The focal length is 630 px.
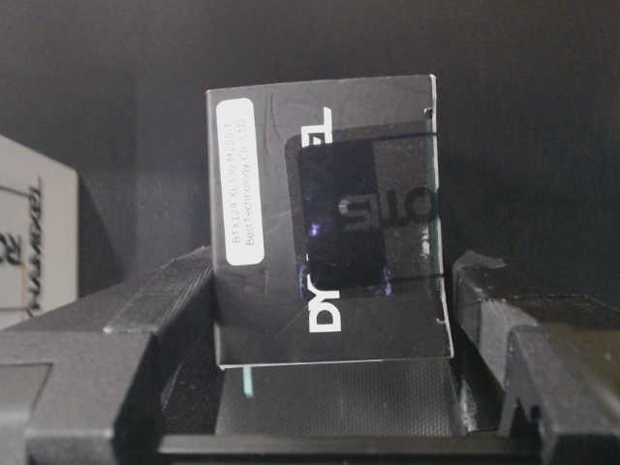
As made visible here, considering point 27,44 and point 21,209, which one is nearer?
point 21,209

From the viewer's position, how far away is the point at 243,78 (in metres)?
0.193

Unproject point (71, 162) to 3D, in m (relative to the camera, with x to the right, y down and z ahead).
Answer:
(-0.072, -0.024, 0.194)

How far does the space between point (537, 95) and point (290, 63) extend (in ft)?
0.243

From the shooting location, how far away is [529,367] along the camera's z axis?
92mm

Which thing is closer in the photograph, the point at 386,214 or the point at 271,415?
the point at 386,214

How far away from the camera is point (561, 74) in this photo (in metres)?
0.185

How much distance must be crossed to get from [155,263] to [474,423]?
4.27 inches

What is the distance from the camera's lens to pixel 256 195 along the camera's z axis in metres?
0.123

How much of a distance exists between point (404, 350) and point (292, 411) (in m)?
0.074

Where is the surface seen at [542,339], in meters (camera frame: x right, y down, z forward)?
(0.034, 0.014, 0.091)

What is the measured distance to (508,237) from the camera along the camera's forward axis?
182 millimetres

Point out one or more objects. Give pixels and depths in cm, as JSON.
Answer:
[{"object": "box", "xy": [325, 194], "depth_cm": 12.1}]

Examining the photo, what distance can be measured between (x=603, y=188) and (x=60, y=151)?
0.162 metres

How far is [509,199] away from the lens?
7.19 inches

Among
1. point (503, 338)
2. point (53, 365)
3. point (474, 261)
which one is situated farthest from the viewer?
point (474, 261)

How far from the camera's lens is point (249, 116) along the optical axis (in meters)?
0.122

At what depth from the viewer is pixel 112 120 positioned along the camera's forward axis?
195 millimetres
